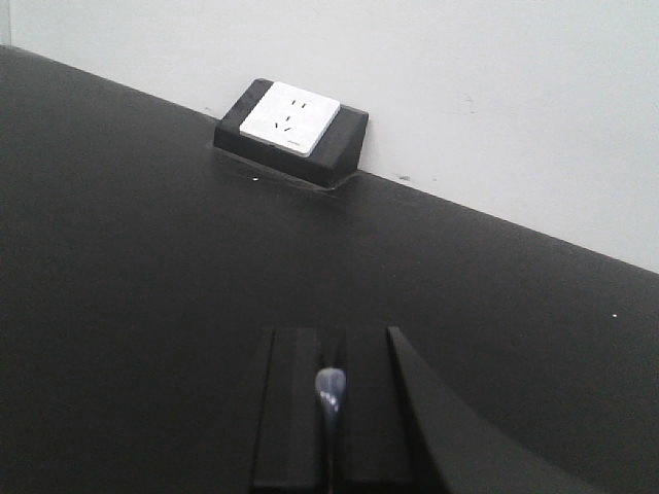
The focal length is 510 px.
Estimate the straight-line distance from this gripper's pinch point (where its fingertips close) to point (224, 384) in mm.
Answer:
173

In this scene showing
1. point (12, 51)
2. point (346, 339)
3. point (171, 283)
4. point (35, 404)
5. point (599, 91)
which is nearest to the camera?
point (346, 339)

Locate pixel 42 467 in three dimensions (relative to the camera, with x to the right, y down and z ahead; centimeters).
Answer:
(-11.9, 9.9, 21.2)

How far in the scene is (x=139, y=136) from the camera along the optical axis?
1.843 feet

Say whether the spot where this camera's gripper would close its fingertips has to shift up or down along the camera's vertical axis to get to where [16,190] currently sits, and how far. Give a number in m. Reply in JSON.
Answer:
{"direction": "up", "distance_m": 0.062}

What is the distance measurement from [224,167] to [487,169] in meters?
0.28

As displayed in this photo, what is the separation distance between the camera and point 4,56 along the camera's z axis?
71.5 cm

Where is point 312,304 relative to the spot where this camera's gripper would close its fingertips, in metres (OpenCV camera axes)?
(-0.011, 0.022, 0.236)

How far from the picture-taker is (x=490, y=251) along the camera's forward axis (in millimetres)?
490

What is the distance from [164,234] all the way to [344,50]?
307mm

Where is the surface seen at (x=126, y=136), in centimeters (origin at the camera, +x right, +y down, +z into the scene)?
(-22.0, -10.2, 55.5)

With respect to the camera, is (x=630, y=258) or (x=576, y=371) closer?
(x=576, y=371)

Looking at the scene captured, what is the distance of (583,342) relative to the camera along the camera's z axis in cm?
38.6

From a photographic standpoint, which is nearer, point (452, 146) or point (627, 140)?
point (627, 140)

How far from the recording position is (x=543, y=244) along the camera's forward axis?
0.53 metres

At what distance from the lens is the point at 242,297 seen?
34.5cm

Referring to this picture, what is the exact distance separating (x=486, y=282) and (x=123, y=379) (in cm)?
30.0

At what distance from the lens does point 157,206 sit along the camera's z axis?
0.43 m

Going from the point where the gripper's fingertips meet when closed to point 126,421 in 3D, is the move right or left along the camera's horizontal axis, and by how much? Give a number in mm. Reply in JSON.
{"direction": "left", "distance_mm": 95}

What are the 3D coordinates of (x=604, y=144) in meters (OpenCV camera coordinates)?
(0.272, -0.085, 0.504)

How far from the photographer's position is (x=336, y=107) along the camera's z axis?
1.892ft

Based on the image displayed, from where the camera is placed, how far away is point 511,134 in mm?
536

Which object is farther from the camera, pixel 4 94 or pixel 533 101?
pixel 4 94

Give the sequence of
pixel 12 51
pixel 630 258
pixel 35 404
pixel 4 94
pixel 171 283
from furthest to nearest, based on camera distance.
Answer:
pixel 12 51
pixel 4 94
pixel 630 258
pixel 171 283
pixel 35 404

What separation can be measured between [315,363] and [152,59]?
26.56 inches

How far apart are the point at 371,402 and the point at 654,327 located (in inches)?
17.08

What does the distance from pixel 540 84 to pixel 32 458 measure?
50.6cm
